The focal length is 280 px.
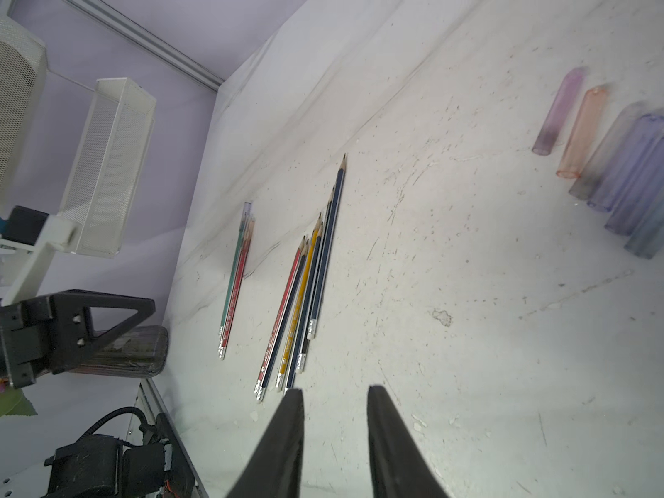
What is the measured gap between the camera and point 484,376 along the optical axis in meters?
0.173

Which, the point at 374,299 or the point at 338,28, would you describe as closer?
the point at 374,299

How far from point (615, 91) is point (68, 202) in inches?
32.36

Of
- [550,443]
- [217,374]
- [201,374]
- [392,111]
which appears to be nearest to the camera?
[550,443]

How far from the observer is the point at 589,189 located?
0.153 metres

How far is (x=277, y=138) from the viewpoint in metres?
0.438

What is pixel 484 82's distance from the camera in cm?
21.0

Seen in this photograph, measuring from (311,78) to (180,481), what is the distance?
59.4 centimetres

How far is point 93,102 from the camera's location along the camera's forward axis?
0.591 metres

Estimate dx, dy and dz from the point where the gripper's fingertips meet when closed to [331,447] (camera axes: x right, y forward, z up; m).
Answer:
(-0.001, 0.149, -0.111)

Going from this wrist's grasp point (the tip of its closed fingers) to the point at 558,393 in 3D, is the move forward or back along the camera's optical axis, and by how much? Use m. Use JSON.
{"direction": "forward", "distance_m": 0.052}

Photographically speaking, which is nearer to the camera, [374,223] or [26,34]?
[374,223]

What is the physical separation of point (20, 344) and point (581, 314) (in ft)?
1.318

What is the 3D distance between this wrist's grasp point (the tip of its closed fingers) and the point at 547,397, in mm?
129

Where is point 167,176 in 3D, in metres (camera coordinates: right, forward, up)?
(-0.425, 0.717, 0.174)

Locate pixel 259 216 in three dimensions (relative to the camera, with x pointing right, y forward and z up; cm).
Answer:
(-11.2, 42.9, 4.7)

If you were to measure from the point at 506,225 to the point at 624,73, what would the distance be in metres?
0.095

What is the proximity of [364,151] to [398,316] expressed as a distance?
0.161 meters

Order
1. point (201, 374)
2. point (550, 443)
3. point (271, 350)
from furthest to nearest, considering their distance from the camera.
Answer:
point (201, 374), point (271, 350), point (550, 443)

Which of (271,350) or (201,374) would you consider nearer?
(271,350)

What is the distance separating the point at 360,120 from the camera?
0.303m

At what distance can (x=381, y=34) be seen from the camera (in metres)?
0.306

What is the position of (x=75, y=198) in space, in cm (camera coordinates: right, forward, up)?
(-53.5, 57.9, 9.9)

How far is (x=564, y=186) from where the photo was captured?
0.163 m

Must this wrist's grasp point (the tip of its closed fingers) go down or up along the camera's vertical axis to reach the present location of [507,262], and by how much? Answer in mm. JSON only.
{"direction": "up", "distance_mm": 41}

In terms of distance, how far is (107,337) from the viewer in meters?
0.285

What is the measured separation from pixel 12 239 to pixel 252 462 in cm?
33.4
